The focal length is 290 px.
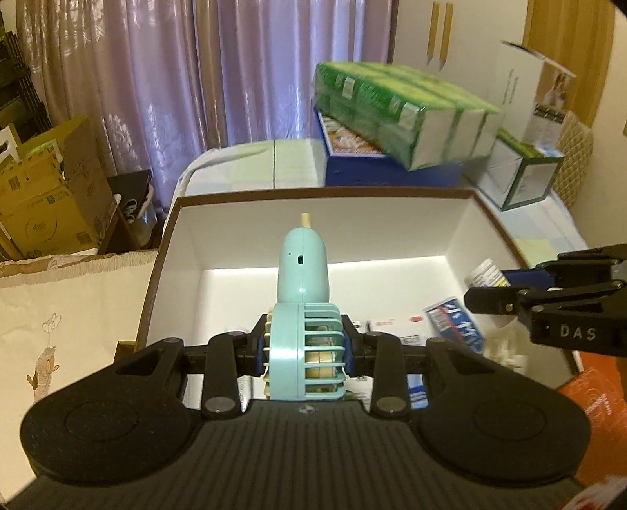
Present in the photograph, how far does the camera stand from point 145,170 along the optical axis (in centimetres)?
131.2

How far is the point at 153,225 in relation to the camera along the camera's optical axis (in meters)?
1.30

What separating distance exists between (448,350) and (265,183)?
1.417ft

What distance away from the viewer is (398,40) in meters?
0.96

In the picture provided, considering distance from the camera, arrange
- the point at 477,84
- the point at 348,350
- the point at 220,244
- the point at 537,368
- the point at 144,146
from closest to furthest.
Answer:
the point at 348,350
the point at 537,368
the point at 220,244
the point at 477,84
the point at 144,146

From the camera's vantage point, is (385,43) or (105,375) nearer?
(105,375)

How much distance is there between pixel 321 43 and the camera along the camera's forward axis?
100.9cm

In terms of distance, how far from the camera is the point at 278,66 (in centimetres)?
107.0

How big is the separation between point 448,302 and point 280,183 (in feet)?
1.05

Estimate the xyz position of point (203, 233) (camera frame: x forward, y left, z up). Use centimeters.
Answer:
(29.6, 11.0, 2.0)

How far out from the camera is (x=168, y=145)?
124.9cm

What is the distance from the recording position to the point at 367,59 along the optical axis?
3.555 ft

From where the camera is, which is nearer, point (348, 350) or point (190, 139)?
point (348, 350)

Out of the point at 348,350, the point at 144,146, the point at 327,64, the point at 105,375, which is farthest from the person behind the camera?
the point at 144,146

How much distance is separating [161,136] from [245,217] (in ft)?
4.04

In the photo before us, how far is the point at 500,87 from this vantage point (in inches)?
15.77

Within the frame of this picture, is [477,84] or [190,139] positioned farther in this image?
[190,139]

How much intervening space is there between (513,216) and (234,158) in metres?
0.54

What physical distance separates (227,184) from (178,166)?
1.06 meters

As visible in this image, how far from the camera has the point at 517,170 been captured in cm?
39.3

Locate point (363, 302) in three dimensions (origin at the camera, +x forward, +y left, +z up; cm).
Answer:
(31.9, -6.2, -5.6)

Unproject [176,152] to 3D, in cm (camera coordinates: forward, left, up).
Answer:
(128.5, 64.6, 49.0)

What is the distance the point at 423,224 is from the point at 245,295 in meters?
0.22
